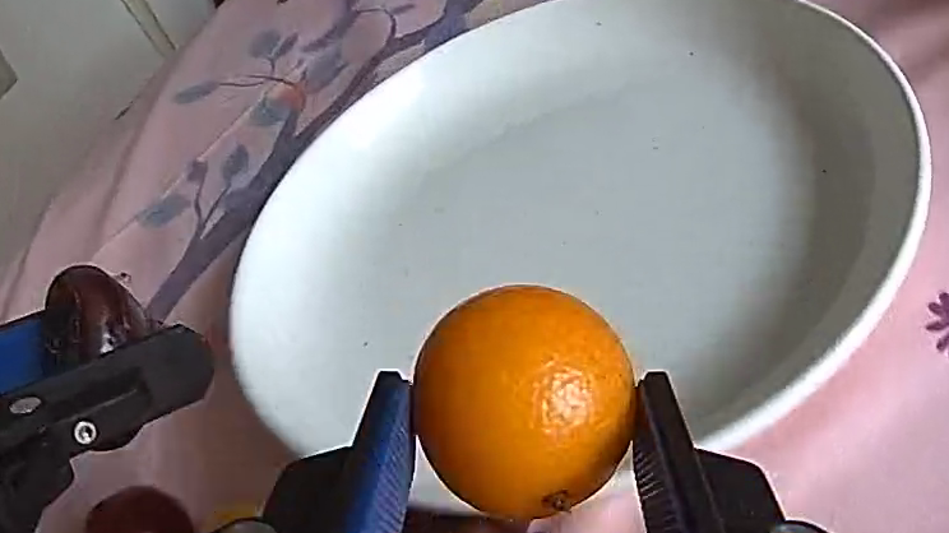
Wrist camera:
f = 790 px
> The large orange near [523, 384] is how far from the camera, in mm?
110 mm
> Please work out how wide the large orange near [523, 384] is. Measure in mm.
33 mm
